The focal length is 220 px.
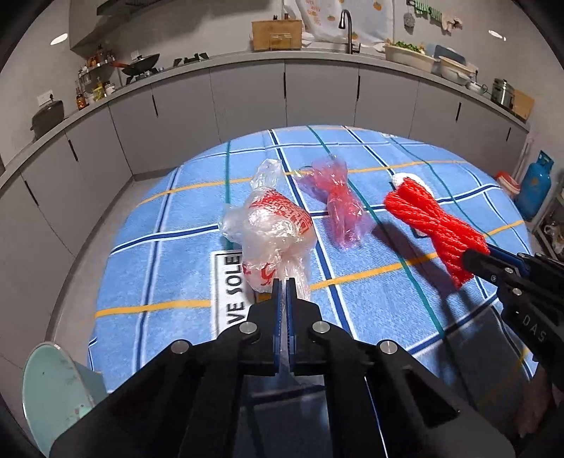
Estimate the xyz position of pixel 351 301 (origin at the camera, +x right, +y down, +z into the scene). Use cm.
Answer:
(5.6, 5.5, 16.1)

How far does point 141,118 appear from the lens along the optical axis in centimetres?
111.0

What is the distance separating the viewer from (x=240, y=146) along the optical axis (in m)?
0.342

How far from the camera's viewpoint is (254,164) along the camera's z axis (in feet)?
0.977

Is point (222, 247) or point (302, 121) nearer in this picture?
point (222, 247)

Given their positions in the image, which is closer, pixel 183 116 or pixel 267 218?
pixel 267 218

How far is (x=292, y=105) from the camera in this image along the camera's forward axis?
1145 mm

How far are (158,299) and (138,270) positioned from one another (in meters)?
0.045

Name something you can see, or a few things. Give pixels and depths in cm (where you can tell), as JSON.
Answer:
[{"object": "blue gas cylinder", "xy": [536, 183]}, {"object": "blue checked cloth", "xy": [353, 303], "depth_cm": 16.0}, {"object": "pale green bin", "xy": [53, 391]}, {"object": "crumpled pink plastic bag", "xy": [338, 201], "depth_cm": 20.3}]

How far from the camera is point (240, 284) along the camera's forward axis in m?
0.173

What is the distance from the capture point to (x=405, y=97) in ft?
3.379

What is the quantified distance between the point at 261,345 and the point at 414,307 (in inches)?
5.74

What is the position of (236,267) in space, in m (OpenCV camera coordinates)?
(-0.039, 0.031, 0.183)

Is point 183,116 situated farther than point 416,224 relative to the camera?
Yes

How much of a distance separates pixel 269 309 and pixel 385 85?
1442 millimetres

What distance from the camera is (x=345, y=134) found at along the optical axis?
0.381m

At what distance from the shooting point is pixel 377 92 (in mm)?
1041

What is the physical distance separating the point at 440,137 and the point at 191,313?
71.34 inches
